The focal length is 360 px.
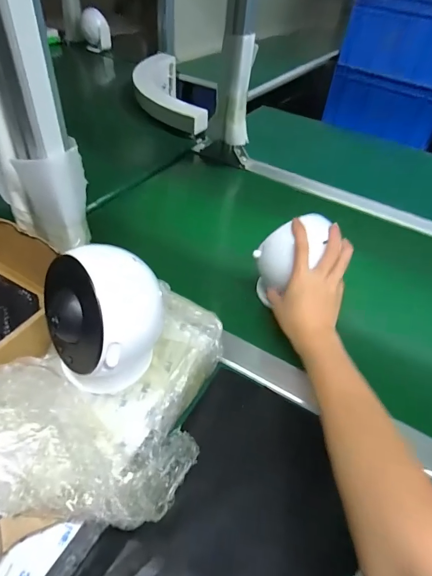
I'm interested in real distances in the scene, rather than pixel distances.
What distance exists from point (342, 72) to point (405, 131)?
0.429 meters

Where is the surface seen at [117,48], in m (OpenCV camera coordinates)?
(-0.382, -0.931, 1.396)

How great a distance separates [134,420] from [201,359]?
0.081 metres

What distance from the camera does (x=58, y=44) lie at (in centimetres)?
142.5

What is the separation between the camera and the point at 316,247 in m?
0.412

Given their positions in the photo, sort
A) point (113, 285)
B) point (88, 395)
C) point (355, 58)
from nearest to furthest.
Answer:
point (113, 285), point (88, 395), point (355, 58)

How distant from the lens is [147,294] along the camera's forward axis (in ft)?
0.946

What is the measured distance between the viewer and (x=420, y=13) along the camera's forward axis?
5.119ft

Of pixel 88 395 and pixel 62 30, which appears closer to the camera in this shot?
pixel 88 395

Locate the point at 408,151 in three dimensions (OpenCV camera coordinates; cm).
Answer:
(52.2, -37.0, 97.3)

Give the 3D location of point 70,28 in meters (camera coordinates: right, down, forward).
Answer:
(-0.565, -1.010, 1.393)

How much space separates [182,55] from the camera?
1.284m

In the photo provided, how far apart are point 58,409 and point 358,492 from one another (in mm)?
234

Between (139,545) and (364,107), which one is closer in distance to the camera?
(139,545)

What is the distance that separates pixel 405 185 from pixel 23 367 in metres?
1.044

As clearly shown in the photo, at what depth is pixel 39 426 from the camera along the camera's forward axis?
0.929ft

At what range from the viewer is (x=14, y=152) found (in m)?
0.390

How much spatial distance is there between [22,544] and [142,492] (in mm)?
88

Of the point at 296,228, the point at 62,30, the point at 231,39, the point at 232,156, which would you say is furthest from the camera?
the point at 62,30

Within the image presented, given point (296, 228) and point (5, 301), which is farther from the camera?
point (296, 228)

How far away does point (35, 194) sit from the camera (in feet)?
1.338

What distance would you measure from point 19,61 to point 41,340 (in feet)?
0.811

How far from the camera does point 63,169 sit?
0.387m
